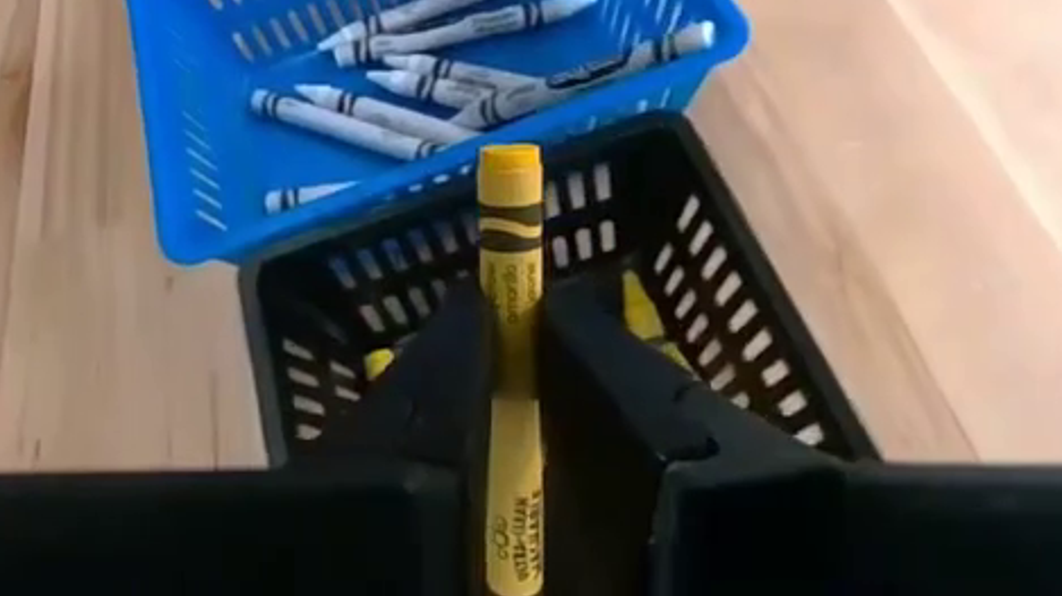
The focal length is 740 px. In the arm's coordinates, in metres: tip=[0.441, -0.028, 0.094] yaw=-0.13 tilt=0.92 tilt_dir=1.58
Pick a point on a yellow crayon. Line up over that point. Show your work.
Yellow crayon: pixel (508, 270)
Where the gripper would land: (524, 314)
Offset right in the picture ≈ 0.000 m
Offset up in the picture ≈ 0.002 m
Picture right, in the arm's axes = (cos(yaw), sin(yaw)) = (cos(-0.13), sin(-0.13)) = (0.992, -0.130)
Picture up, in the arm's axes = (-sin(yaw), cos(yaw)) = (0.130, 0.992)
Move = offset right × picture right + offset up × picture up = 0.000 × (0.992, -0.130) + 0.002 × (0.130, 0.992) = (0.000, 0.002) m
Goal = tip + move = (0.441, -0.028) + (0.000, 0.002) = (0.441, -0.026) m
Distance to move = √(0.000² + 0.002²) = 0.002 m
Lined up before moving (within 0.02 m)? 0.002 < 0.02, so yes
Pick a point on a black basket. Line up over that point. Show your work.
Black basket: pixel (723, 316)
Where the gripper would land: (524, 314)
Offset right in the picture ≈ 0.041 m
Offset up in the picture ≈ 0.023 m
Picture right, in the arm's axes = (cos(yaw), sin(yaw)) = (cos(-0.13), sin(-0.13)) = (0.992, -0.130)
Picture up, in the arm's axes = (-sin(yaw), cos(yaw)) = (0.130, 0.992)
Move = offset right × picture right + offset up × picture up = 0.041 × (0.992, -0.130) + 0.023 × (0.130, 0.992) = (0.044, 0.017) m
Goal = tip + move = (0.441, -0.028) + (0.044, 0.017) = (0.485, -0.011) m
Distance to move = √(0.044² + 0.017²) = 0.047 m
Lined up before moving (within 0.02 m)? 0.047 ≥ 0.02, so no
